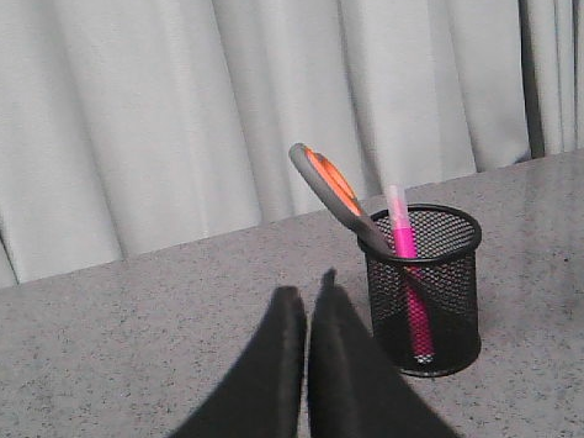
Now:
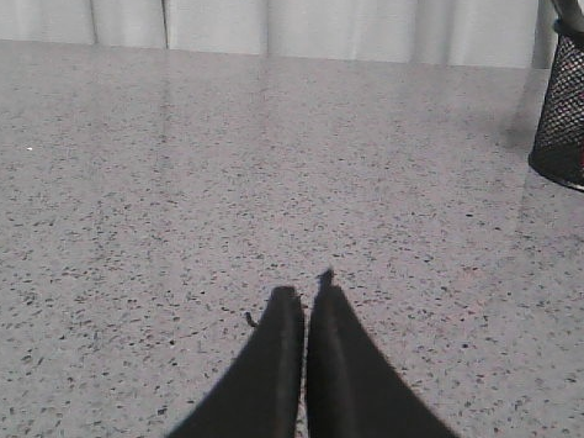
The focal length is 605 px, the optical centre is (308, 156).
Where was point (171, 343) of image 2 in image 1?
out of view
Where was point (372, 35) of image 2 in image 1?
[218, 211]
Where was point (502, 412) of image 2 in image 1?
out of view
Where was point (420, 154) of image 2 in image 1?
hidden
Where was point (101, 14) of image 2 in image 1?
out of view
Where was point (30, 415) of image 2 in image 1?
out of view
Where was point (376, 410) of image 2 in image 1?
on the gripper
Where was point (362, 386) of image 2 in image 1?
on the gripper
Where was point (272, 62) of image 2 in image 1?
[128, 268]
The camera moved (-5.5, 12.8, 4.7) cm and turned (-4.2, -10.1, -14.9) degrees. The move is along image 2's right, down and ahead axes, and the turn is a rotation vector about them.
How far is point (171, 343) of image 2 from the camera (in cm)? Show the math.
Match in image 1: out of view, so can't triangulate
Estimated depth ≈ 23.4 cm
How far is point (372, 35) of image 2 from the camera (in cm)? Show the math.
Match in image 1: (218, 211)
Lens distortion: small
Without the rotation = (218, 211) rotated by (4.2, 10.1, 14.9) degrees = (319, 156)
Parallax in y = 156 − 35 = 121 px
Pixels from centre = 156 − 156 = 0 px
Depth = (focal length × move down − pixels from centre × move ahead) ÷ parallax = (605 × 12.8 − 0 × 4.7) ÷ 121 = (7744 − 0) ÷ 121 = 7744 ÷ 121 = 64.0 cm
